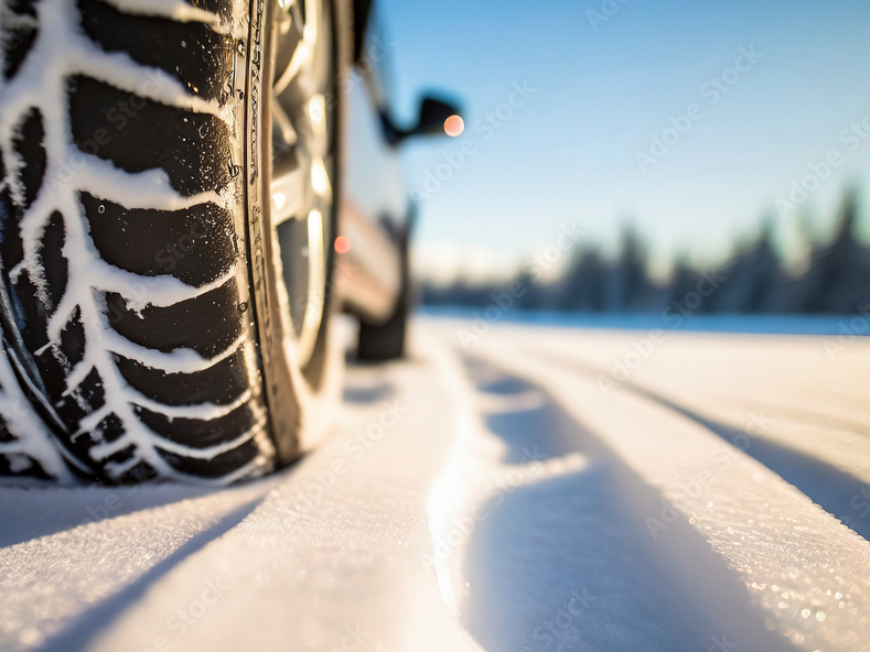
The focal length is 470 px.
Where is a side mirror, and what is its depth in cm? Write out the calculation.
Pixel: (426, 120)
Endpoints: (385, 134), (455, 107)
Apparent span = √((455 − 385)² + (134 − 107)²) = 75 px
Physical span ≈ 23.0 cm
Depth = focal length × physical span ÷ apparent span = 470 × 23.0 ÷ 75 = 144.1 cm
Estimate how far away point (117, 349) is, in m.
0.521
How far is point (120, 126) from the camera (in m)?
0.462
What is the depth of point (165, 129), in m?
0.472
